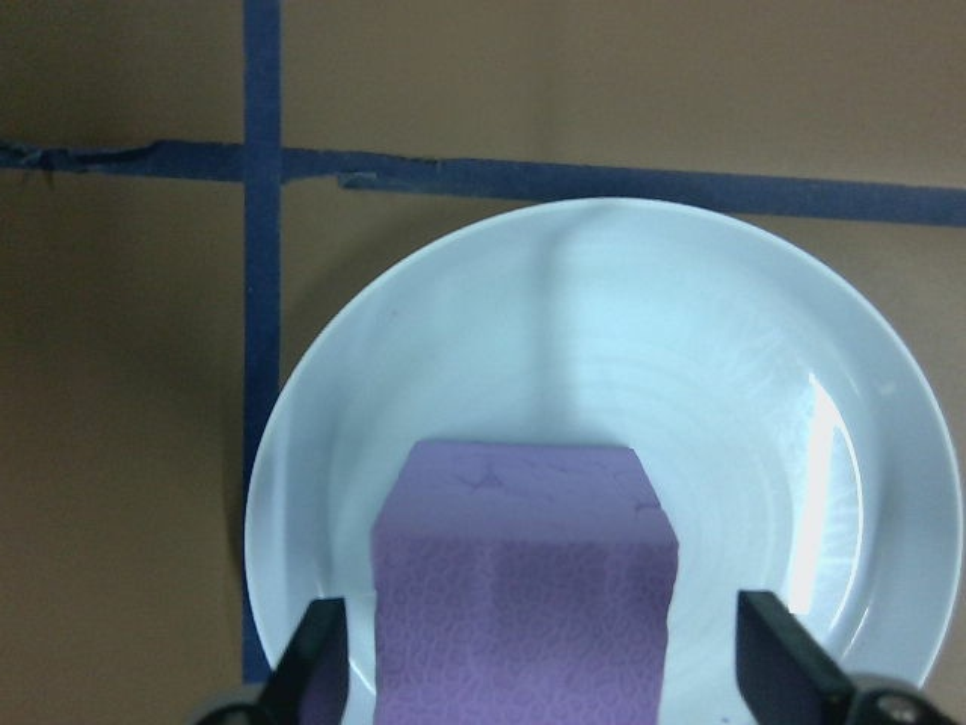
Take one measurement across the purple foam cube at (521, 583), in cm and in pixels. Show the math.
Physical span: about 6.2 cm
Endpoints: (375, 583), (673, 583)
Span in pixels = 673 - 375 = 298 px
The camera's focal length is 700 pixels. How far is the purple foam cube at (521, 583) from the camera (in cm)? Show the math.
Distance = focal length * physical span / span in pixels = 700 * 6.2 / 298 = 14.6 cm
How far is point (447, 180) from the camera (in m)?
0.189
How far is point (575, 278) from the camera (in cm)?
18.7
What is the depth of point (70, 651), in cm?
21.1
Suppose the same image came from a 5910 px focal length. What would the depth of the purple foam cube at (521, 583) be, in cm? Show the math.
Distance = focal length * physical span / span in pixels = 5910 * 6.2 / 298 = 123.0 cm
